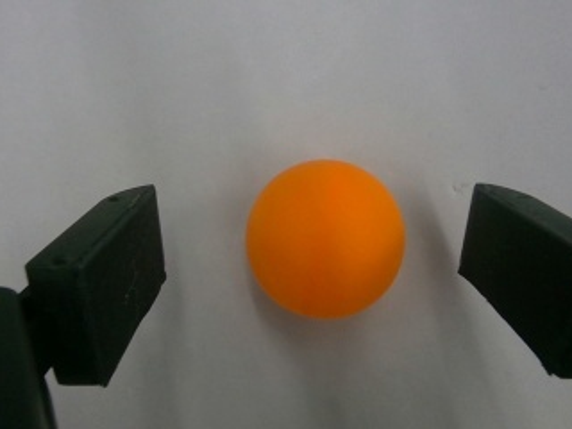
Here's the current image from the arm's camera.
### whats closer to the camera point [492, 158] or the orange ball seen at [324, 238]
That would be the orange ball seen at [324, 238].

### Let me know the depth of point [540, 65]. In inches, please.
It's roughly 4.9 inches from the lens.

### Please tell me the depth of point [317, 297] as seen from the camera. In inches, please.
Close to 3.6 inches.

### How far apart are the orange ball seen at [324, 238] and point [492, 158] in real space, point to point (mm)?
Estimated: 69 millimetres.

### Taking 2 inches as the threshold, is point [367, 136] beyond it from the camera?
Yep.

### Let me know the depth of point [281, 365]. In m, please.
It's roughly 0.116 metres from the lens.

